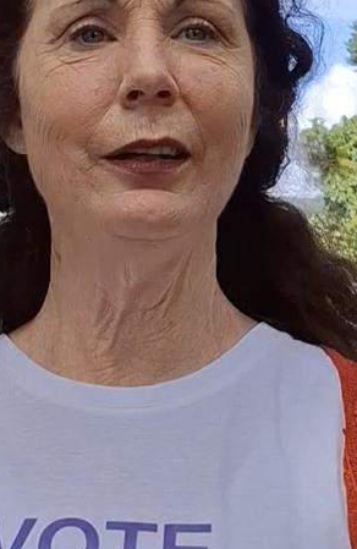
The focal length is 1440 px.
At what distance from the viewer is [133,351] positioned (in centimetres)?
173

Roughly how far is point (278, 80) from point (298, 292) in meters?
0.29

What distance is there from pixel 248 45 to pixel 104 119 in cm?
25

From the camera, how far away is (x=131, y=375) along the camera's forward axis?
1.72 meters

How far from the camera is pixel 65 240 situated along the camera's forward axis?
176cm

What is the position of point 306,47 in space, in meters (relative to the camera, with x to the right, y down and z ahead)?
(0.18, -0.31, 1.97)

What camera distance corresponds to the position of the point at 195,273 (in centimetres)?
175

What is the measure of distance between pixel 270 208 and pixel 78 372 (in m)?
0.42

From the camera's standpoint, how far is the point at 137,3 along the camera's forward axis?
1.69m

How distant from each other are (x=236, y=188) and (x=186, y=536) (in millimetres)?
563

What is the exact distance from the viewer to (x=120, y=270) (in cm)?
171

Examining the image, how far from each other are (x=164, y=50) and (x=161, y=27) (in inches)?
1.8

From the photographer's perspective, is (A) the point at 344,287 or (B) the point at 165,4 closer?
(B) the point at 165,4

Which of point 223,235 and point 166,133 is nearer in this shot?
point 166,133

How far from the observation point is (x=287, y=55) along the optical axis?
1.94 meters

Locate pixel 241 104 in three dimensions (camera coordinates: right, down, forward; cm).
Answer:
(7, -20, 169)

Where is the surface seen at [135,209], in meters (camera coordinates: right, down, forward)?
(-0.05, -0.07, 1.61)

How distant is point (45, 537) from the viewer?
1611 millimetres

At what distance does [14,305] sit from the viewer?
6.44ft

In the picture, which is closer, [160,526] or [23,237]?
[160,526]

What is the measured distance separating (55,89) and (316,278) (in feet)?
1.67
